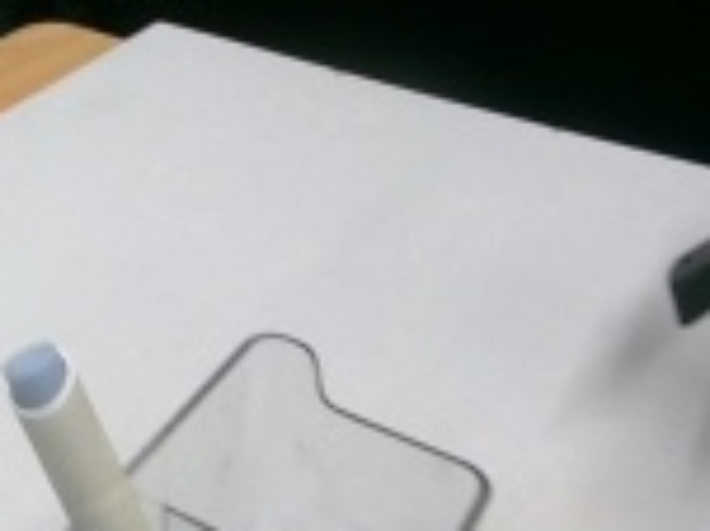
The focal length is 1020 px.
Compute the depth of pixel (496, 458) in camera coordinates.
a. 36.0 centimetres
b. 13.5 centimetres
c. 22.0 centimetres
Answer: a.
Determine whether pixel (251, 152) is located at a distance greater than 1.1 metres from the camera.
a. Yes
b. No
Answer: b.
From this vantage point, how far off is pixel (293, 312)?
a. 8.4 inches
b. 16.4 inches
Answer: b.
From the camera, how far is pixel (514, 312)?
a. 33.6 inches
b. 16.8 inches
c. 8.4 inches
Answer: b.
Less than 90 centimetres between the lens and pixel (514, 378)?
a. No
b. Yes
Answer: b.
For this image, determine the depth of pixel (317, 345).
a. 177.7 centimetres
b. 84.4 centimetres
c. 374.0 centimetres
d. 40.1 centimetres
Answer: d.
